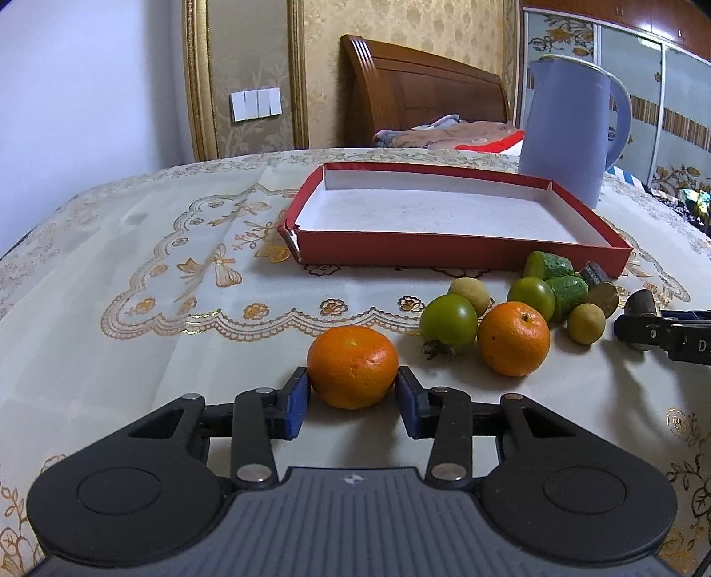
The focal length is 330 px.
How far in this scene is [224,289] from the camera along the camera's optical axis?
23.7 centimetres

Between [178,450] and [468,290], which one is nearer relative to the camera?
[178,450]

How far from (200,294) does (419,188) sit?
1.001 feet

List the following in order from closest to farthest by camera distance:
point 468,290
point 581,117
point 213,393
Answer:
point 213,393, point 468,290, point 581,117

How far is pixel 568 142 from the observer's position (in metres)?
0.374

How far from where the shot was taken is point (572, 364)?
176 millimetres

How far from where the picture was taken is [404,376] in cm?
13.7

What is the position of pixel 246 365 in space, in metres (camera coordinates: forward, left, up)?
(0.183, 0.061, -0.040)

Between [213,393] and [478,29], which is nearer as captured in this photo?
[213,393]

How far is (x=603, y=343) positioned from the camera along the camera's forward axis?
0.188 metres

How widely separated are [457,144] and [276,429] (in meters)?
1.211

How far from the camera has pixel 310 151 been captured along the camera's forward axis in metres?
0.609

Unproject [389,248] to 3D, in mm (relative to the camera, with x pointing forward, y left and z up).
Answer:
(253, -29, 36)

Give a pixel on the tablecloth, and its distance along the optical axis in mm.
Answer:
(133, 311), 218 mm

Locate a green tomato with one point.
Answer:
[449,320]

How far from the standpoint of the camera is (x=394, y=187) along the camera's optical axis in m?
0.416

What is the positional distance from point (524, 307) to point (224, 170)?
533 mm

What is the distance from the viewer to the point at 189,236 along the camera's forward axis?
0.319m

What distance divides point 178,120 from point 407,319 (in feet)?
3.018
